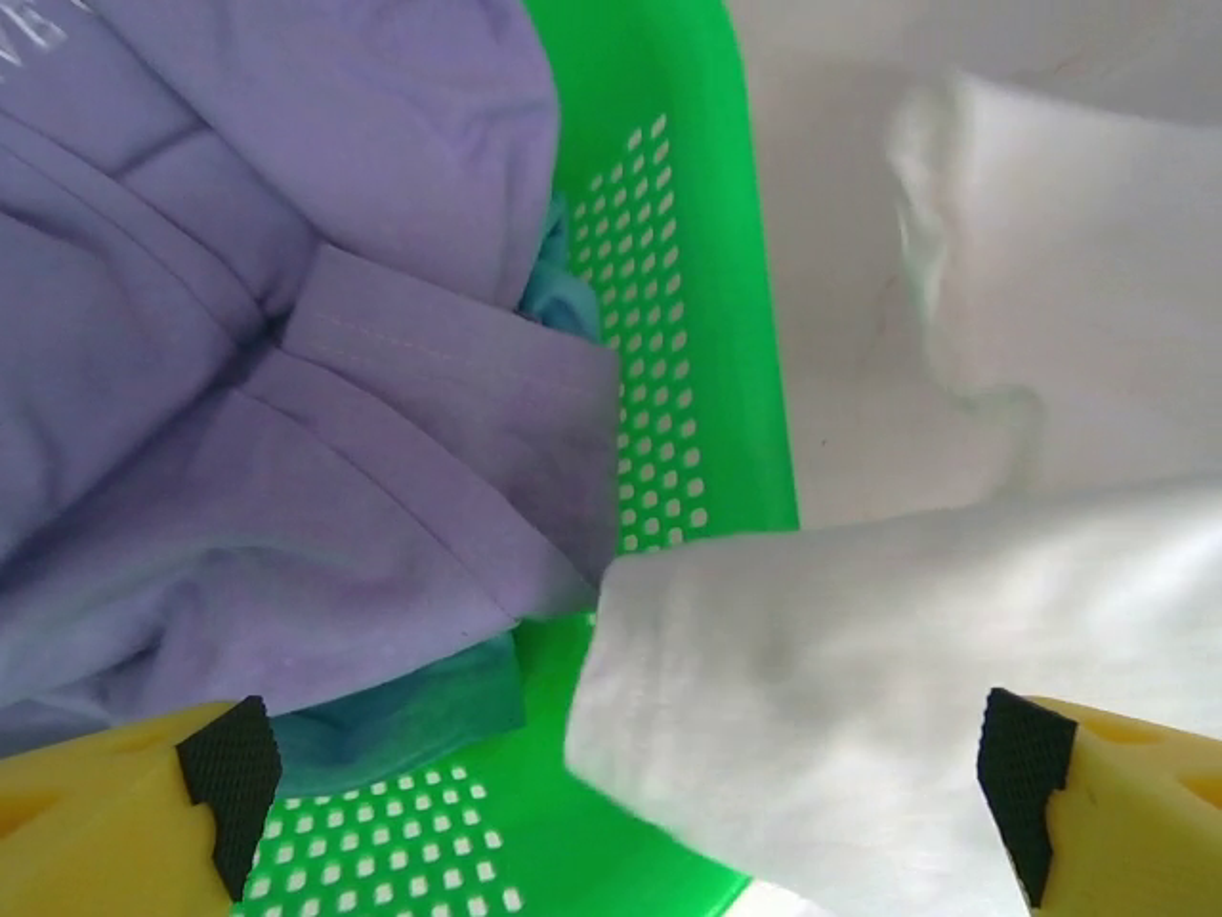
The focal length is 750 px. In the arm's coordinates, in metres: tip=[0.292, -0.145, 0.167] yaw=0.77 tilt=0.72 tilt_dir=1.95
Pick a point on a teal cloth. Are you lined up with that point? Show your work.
Teal cloth: at (411, 711)
Going straight down, the gripper lands at: (480, 667)
Offset right in the image ≈ -0.019 m
Offset up in the image ≈ -0.011 m
Image right, in the arm's axes = (cos(yaw), sin(yaw)) = (cos(0.77), sin(0.77)) = (0.718, 0.696)
Image up, in the arm's axes = (-sin(yaw), cos(yaw)) = (-0.696, 0.718)
Move = offset right * image right + offset up * image up = -0.019 * (0.718, 0.696) + (-0.011) * (-0.696, 0.718) = (-0.006, -0.021) m
Target = tip + move = (0.292, -0.145) + (-0.006, -0.021) = (0.286, -0.166) m
Distance to move = sqrt((-0.006)^2 + (-0.021)^2) = 0.022 m
Lined up (within 0.02 m)? 0.022 >= 0.02, so no
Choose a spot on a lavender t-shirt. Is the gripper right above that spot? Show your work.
Lavender t-shirt: at (247, 363)
Going straight down, the gripper lands at: (480, 667)
Offset right in the image ≈ -0.062 m
Offset up in the image ≈ 0.074 m
Image right, in the arm's axes = (cos(yaw), sin(yaw)) = (cos(0.77), sin(0.77)) = (0.718, 0.696)
Image up, in the arm's axes = (-sin(yaw), cos(yaw)) = (-0.696, 0.718)
Move = offset right * image right + offset up * image up = -0.062 * (0.718, 0.696) + 0.074 * (-0.696, 0.718) = (-0.096, 0.010) m
Target = tip + move = (0.292, -0.145) + (-0.096, 0.010) = (0.196, -0.135) m
Distance to move = sqrt((-0.096)^2 + 0.010^2) = 0.097 m
Lined up (within 0.02 m)? 0.097 >= 0.02, so no
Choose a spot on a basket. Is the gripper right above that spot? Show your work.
Basket: at (688, 344)
Going straight down, the gripper lands at: (480, 667)
Offset right in the image ≈ 0.042 m
Offset up in the image ≈ 0.081 m
Image right, in the arm's axes = (cos(yaw), sin(yaw)) = (cos(0.77), sin(0.77)) = (0.718, 0.696)
Image up, in the arm's axes = (-sin(yaw), cos(yaw)) = (-0.696, 0.718)
Move = offset right * image right + offset up * image up = 0.042 * (0.718, 0.696) + 0.081 * (-0.696, 0.718) = (-0.026, 0.087) m
Target = tip + move = (0.292, -0.145) + (-0.026, 0.087) = (0.266, -0.058) m
Distance to move = sqrt((-0.026)^2 + 0.087^2) = 0.091 m
Lined up (within 0.02 m)? 0.091 >= 0.02, so no
